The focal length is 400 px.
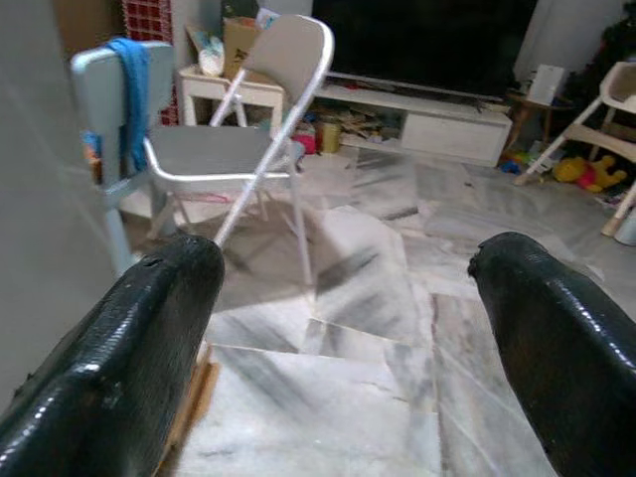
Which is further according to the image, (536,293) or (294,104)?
(294,104)

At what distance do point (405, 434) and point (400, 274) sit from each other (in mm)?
580

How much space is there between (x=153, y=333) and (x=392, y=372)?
1057mm

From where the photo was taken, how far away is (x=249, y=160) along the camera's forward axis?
1072mm

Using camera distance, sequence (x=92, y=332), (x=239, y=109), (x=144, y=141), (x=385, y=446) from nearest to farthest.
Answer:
(x=92, y=332), (x=385, y=446), (x=144, y=141), (x=239, y=109)

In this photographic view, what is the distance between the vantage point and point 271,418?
89.9cm

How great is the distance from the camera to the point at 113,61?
3.112 ft

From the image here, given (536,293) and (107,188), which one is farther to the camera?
(107,188)

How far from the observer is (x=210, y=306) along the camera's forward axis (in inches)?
3.98

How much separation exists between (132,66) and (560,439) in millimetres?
1141

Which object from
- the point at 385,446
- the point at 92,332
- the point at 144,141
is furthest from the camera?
the point at 144,141

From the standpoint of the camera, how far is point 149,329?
66mm

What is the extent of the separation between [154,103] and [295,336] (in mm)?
767

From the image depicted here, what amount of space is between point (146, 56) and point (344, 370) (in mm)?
954

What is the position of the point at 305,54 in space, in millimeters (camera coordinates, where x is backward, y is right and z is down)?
(-997, -28, -443)

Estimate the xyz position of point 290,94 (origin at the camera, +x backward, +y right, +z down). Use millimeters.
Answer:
(-988, -64, -339)

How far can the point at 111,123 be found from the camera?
1013 mm

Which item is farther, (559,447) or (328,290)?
(328,290)

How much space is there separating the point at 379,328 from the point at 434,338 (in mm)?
163

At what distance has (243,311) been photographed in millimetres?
1155

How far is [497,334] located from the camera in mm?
94

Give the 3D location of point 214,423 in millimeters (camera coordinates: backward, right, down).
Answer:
(-875, -223, 413)

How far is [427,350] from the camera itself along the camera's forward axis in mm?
1119
